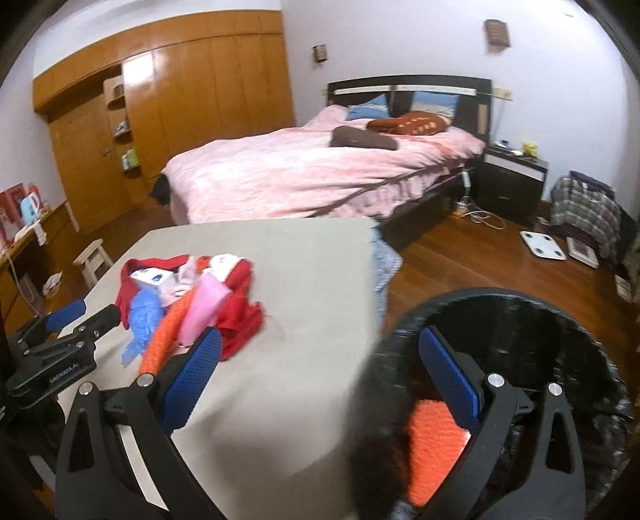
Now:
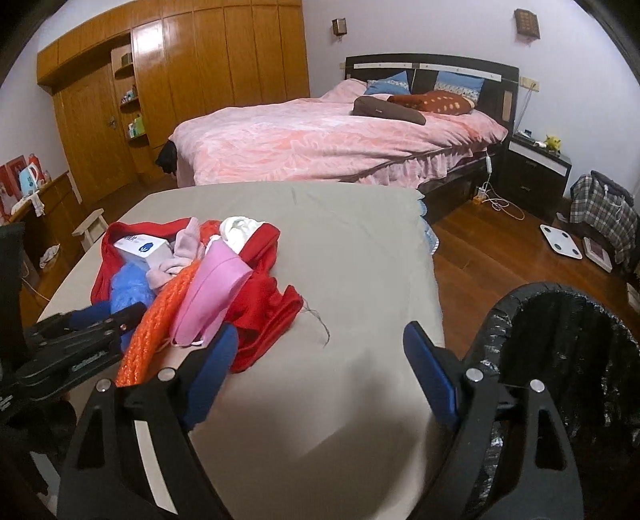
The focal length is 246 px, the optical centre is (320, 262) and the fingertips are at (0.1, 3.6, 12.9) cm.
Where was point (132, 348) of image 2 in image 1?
[151, 348]
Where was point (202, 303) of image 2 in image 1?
[199, 314]
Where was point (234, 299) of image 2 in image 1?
[220, 311]
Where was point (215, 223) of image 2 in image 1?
[206, 258]
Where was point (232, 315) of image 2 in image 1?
[218, 321]
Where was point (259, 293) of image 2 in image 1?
[236, 306]
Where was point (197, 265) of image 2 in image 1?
[195, 289]
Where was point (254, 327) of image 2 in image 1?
[234, 328]
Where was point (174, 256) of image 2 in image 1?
[179, 284]
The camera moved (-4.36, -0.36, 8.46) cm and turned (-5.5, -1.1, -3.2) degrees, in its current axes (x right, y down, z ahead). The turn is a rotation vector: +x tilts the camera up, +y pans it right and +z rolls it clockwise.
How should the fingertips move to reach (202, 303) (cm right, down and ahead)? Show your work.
Match in image 1: (199, 314)
Lens distortion: too large to triangulate
Depth ≈ 15.5 cm
Right of the camera ≈ -8.3 cm
Down from the camera ≈ 2.8 cm
Offset = (right, down, depth) − fingertips = (-8.3, 2.8, 15.5) − (0.1, 3.6, 12.9) = (-8.4, -0.8, 2.6) cm
Would the fingertips close on that exact spot? no
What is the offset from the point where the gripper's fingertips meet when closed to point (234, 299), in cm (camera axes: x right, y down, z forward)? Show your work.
Match in image 1: (220, 311)
Lens distortion: too large to triangulate
Depth ≈ 15.7 cm
Right of the camera ≈ -5.8 cm
Down from the camera ≈ 2.5 cm
Offset = (right, down, depth) − fingertips = (-5.8, 2.5, 15.7) − (0.1, 3.6, 12.9) = (-5.9, -1.1, 2.8) cm
Would the fingertips close on that exact spot? no
